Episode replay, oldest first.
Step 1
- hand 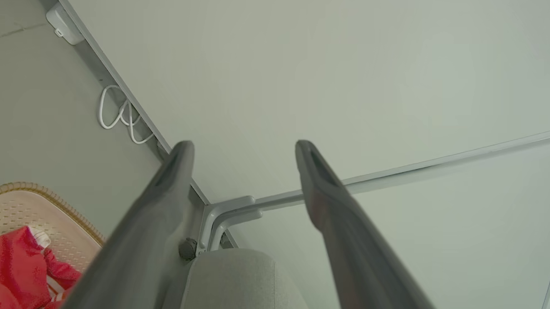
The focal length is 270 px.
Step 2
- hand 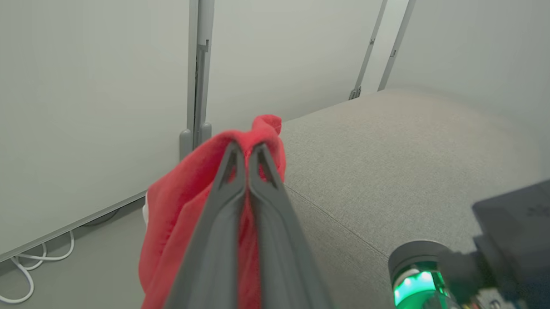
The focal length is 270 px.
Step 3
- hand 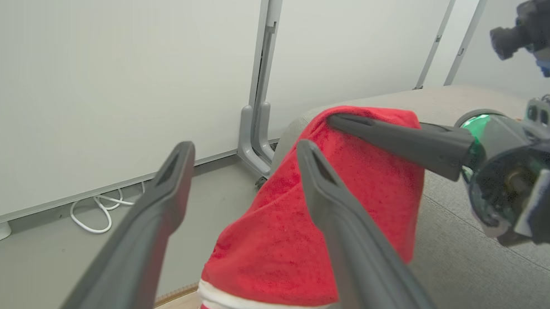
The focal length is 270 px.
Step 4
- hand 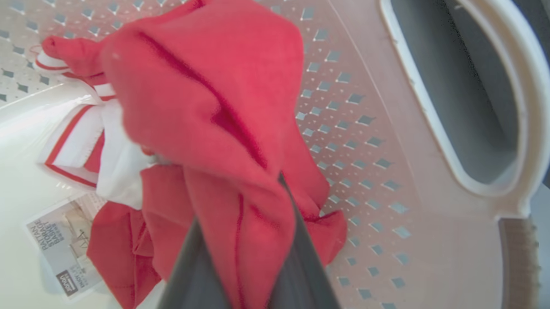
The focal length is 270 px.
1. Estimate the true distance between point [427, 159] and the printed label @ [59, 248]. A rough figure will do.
0.23 m.
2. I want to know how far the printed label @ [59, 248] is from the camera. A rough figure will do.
0.18 m.
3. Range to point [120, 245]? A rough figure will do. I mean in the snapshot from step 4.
0.17 m.
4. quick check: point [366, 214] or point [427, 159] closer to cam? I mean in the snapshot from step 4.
Point [427, 159].
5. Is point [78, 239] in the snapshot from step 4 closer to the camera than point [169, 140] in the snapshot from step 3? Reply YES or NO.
YES.
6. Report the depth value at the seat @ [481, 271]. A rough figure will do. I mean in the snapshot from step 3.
0.38 m.
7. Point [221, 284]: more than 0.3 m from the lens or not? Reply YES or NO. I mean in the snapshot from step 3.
NO.
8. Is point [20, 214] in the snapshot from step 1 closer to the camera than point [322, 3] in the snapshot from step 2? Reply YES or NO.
YES.
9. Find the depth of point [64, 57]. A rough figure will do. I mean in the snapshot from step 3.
0.49 m.
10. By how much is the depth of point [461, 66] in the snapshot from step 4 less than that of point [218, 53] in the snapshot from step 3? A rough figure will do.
0.41 m.
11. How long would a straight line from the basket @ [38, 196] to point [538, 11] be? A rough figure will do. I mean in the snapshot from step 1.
1.01 m.
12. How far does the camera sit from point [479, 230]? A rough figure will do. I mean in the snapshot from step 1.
1.03 m.
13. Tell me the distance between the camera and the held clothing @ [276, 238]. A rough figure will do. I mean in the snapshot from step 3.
0.17 m.
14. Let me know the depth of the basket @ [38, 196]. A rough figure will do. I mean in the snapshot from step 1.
0.36 m.
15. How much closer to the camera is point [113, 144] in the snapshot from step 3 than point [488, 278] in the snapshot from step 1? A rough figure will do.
0.56 m.
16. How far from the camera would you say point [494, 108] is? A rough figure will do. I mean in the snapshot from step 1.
0.73 m.
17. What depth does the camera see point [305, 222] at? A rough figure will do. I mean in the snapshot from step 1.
1.05 m.
